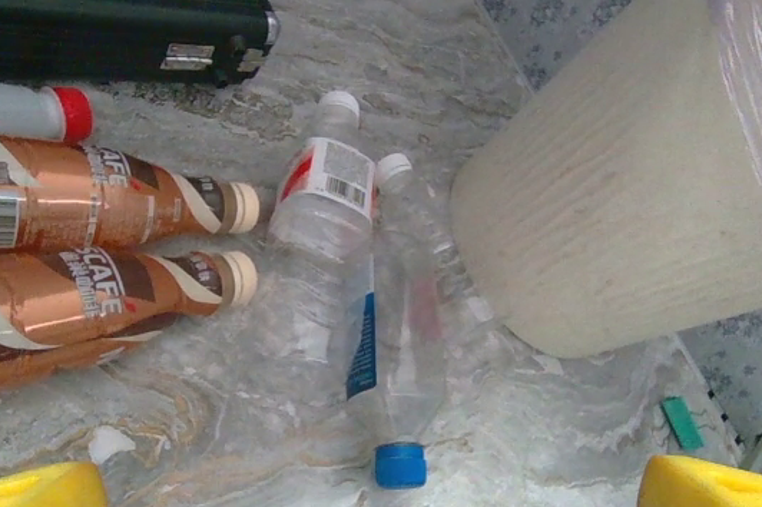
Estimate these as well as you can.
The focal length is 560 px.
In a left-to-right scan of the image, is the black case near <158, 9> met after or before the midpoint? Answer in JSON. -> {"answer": "before"}
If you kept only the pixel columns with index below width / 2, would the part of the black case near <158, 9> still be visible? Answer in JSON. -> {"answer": "yes"}
